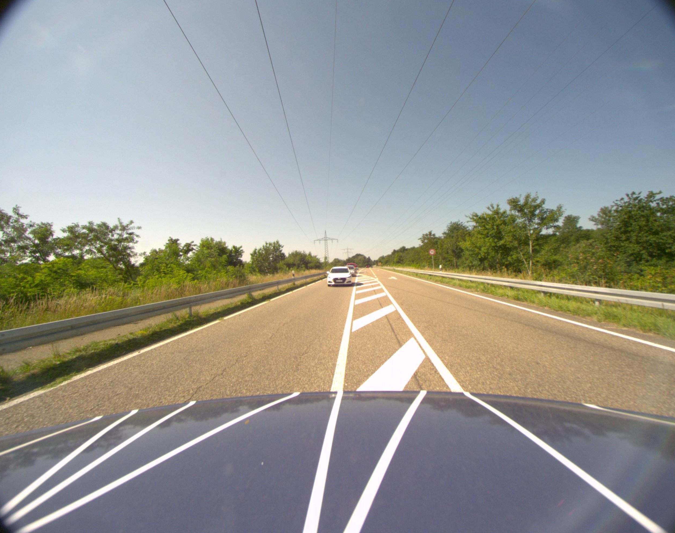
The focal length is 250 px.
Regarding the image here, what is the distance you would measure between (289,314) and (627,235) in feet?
112

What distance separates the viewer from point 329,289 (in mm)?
17296

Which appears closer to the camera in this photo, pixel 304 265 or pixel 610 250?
pixel 610 250

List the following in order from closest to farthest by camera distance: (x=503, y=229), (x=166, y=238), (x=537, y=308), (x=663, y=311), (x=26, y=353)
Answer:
(x=26, y=353) → (x=663, y=311) → (x=537, y=308) → (x=503, y=229) → (x=166, y=238)

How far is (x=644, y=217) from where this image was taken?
22.0 meters

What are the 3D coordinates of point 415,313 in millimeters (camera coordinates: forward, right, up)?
(7937, 2552, -1531)

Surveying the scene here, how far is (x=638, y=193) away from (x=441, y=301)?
2993 centimetres

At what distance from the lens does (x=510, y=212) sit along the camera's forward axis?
20.1 metres

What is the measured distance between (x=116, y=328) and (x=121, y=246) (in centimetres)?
1953

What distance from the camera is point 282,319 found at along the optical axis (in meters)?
7.85

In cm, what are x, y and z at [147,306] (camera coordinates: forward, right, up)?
(960, -733, -157)

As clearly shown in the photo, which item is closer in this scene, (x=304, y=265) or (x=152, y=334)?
(x=152, y=334)

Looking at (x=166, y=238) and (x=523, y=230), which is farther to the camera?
(x=166, y=238)

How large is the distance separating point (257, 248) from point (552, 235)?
4361 centimetres

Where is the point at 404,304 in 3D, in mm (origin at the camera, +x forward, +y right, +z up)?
(9861, 2701, -1516)

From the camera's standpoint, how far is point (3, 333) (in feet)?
19.8

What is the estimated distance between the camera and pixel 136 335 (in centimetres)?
653

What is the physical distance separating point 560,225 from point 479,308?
46.5ft

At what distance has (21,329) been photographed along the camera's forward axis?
6.28 m

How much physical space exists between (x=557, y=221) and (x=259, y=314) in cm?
1935

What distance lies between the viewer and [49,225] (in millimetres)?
15071

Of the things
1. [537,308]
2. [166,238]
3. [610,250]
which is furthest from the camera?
[610,250]

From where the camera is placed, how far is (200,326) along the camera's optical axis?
6.93 m
